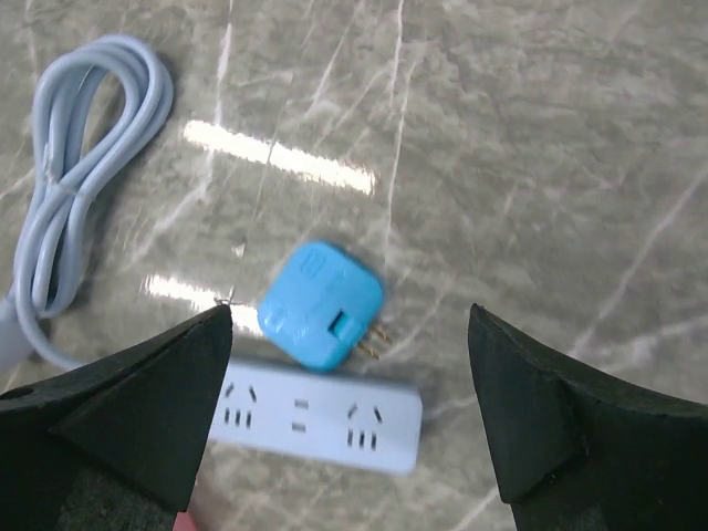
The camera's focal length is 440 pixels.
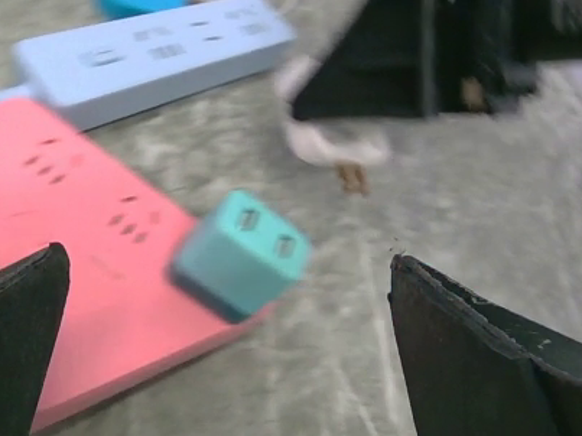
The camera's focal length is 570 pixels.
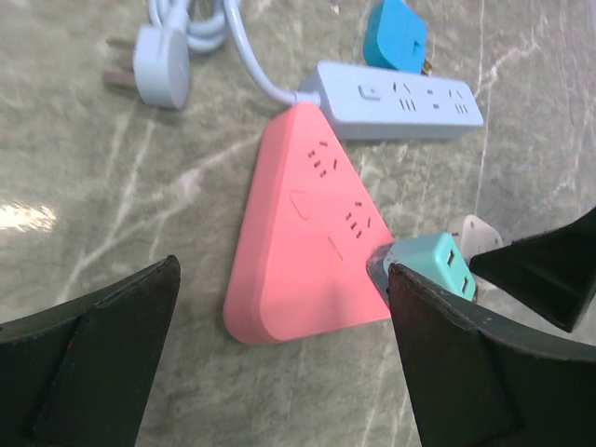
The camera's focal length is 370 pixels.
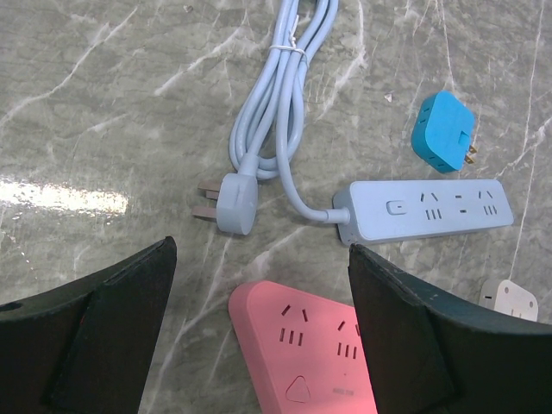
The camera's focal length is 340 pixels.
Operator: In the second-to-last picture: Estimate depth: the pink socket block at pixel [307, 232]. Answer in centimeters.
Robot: About 19.0 centimeters from the camera.
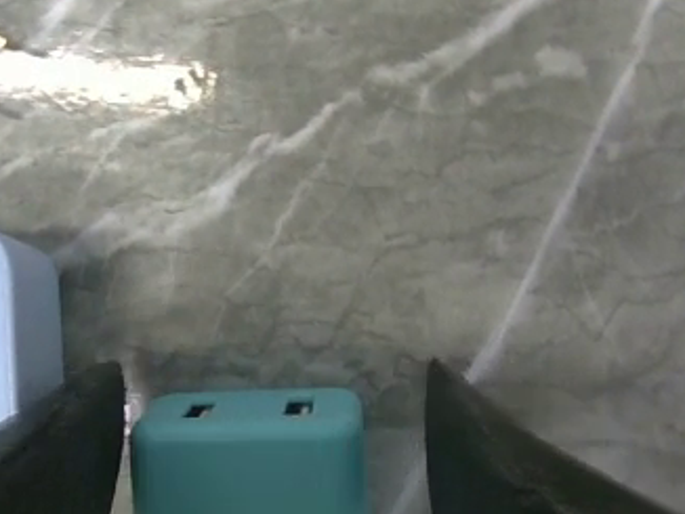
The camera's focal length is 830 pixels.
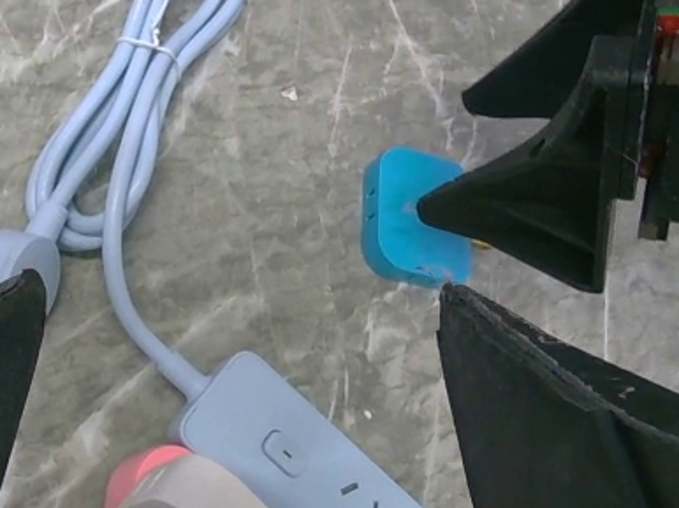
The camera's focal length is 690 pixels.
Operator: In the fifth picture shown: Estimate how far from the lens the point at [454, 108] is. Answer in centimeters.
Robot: It's about 15.3 centimeters away.
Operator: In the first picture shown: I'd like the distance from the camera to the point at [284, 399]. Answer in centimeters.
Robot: Depth: 23.8 centimeters.
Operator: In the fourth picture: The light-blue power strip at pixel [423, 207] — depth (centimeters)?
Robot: Its depth is about 25.8 centimeters.
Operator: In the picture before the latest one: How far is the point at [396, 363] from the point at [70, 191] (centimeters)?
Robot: My estimate is 7.0 centimeters.
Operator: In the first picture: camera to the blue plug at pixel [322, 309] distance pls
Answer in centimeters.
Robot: Its depth is about 24.1 centimeters.
